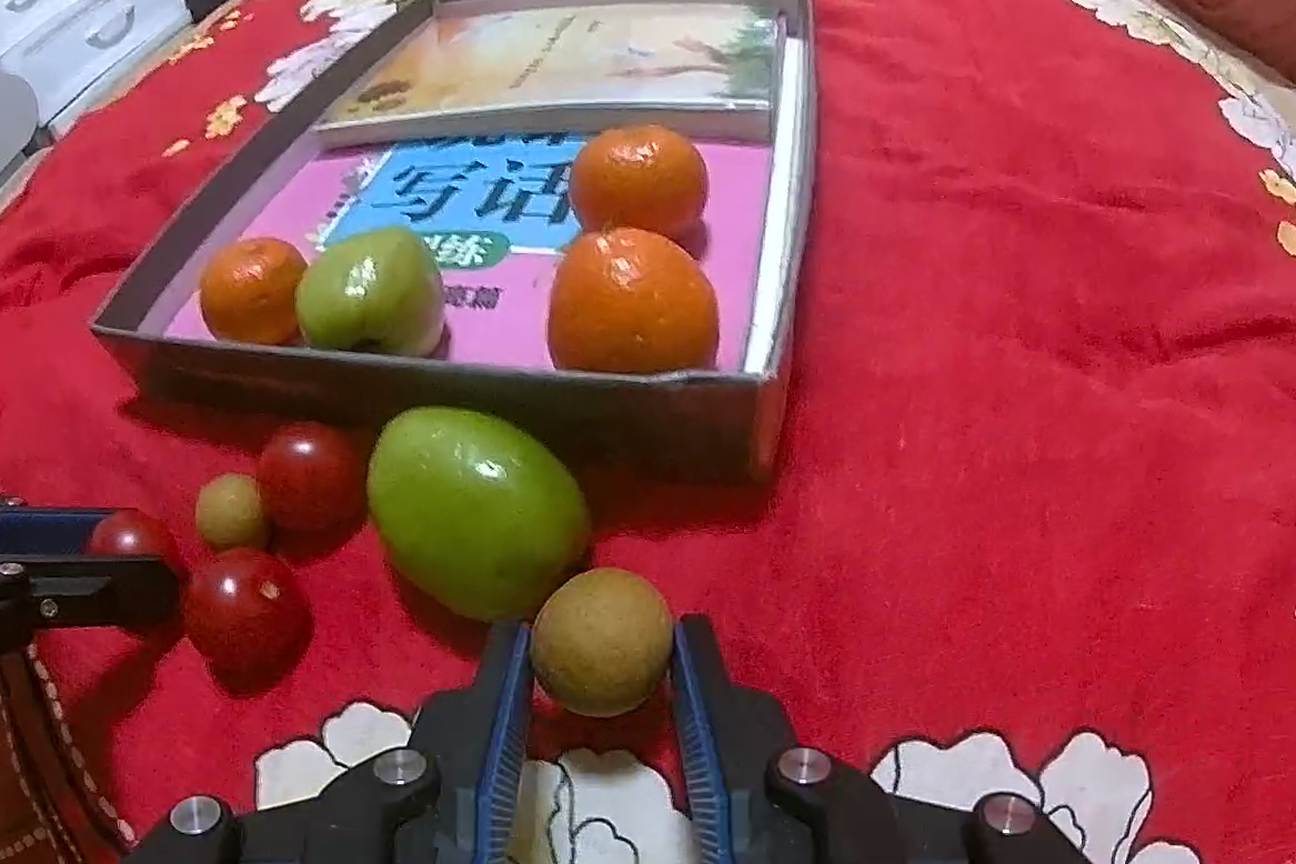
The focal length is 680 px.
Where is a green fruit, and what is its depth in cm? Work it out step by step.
Location: (474, 508)
Endpoints: (410, 581), (528, 435)
Apparent size = sqrt((528 - 410)**2 + (581 - 435)**2) = 188 px
Physical size ~ 4.0 cm
Distance = focal length * physical size / apparent size = 680 * 4.0 / 188 = 14.5 cm
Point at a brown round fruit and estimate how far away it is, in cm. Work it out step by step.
Location: (603, 633)
Endpoints: (550, 696), (656, 590)
Apparent size = sqrt((656 - 550)**2 + (696 - 590)**2) = 150 px
Physical size ~ 2.6 cm
Distance = focal length * physical size / apparent size = 680 * 2.6 / 150 = 11.8 cm
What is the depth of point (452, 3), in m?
0.34
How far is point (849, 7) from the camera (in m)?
0.29
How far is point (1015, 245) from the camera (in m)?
0.18
